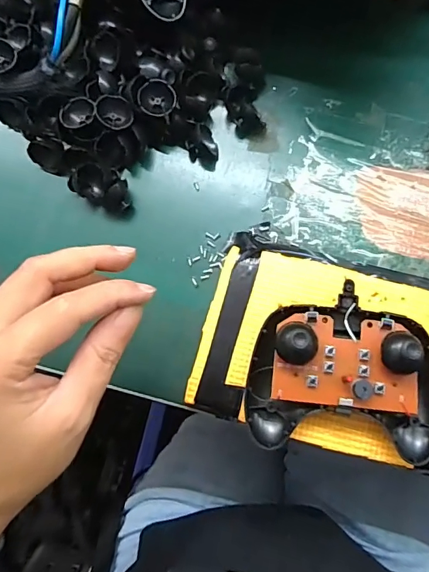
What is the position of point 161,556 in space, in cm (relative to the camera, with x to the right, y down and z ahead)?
(-3.9, 20.8, 36.6)

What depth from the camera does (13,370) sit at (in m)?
0.190

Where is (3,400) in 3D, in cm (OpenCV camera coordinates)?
(-8.4, 4.5, 19.0)

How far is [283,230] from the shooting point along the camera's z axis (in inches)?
13.11

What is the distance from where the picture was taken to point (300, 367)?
0.283 m

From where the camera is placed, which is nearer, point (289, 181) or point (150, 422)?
point (289, 181)

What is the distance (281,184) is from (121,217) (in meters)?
0.127

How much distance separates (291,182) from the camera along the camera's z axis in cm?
33.8

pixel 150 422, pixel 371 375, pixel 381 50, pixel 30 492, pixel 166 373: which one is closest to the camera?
pixel 30 492

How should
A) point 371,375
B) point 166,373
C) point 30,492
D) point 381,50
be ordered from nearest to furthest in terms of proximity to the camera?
1. point 30,492
2. point 371,375
3. point 166,373
4. point 381,50

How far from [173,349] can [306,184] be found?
0.162 metres

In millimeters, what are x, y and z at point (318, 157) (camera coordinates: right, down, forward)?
(85, -105, 341)

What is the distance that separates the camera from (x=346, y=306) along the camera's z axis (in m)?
0.292

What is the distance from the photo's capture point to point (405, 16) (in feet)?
1.133

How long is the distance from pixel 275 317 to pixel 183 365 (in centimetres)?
7.6

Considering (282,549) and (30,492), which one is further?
(282,549)

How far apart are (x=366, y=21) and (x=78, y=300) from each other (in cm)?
33.3

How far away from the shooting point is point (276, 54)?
35.7 centimetres

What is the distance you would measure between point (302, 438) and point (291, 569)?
0.413ft

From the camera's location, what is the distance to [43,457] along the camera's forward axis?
201mm

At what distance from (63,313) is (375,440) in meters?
0.214

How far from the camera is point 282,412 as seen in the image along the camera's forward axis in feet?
0.940

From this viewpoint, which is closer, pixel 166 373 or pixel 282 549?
pixel 166 373
